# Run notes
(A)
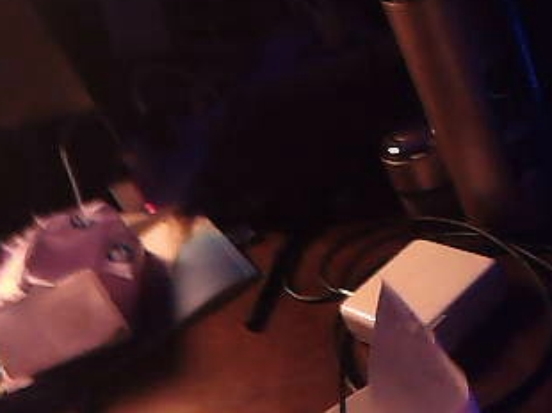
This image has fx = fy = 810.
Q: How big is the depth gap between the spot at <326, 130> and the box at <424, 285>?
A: 12.8 inches
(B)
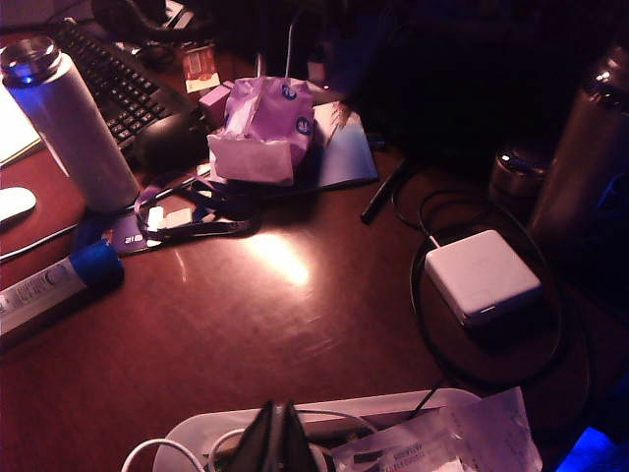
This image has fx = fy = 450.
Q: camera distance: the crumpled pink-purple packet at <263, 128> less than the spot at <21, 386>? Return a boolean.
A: false
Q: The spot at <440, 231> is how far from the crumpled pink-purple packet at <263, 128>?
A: 9.1 inches
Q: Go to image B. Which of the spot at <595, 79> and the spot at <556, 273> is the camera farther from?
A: the spot at <556, 273>
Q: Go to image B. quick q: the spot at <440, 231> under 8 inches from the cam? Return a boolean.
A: false
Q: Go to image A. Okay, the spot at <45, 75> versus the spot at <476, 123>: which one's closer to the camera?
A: the spot at <476, 123>
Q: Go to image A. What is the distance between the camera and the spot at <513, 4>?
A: 18.8 inches
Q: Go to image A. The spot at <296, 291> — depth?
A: 24.1 inches
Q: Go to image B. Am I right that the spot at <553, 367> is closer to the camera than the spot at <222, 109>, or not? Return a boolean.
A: true
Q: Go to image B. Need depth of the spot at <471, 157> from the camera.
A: 21.9 inches
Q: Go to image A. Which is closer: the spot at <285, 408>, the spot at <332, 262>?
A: the spot at <285, 408>
